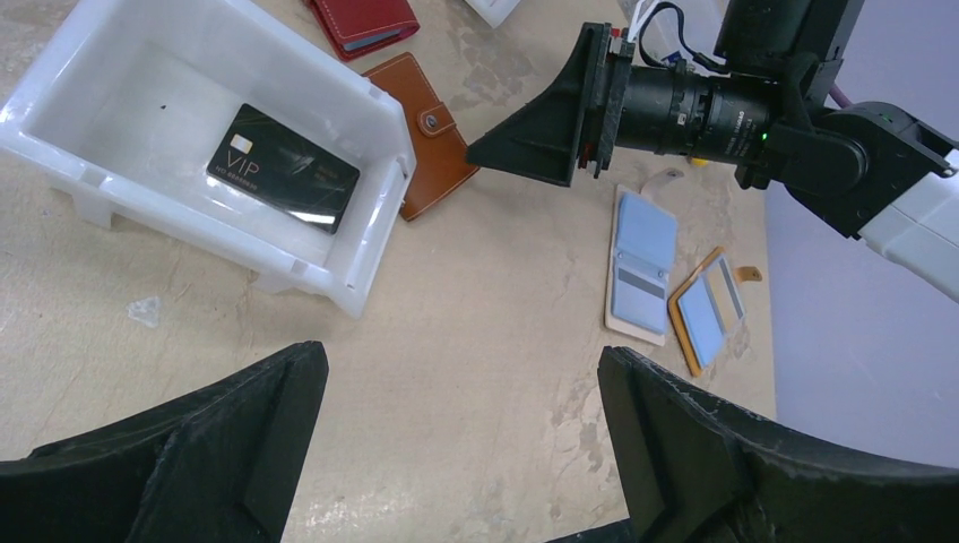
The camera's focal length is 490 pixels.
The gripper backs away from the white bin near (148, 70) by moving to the right.
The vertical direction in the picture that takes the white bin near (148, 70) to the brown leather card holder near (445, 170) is down.
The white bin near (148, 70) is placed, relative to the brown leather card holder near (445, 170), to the left in this shot.
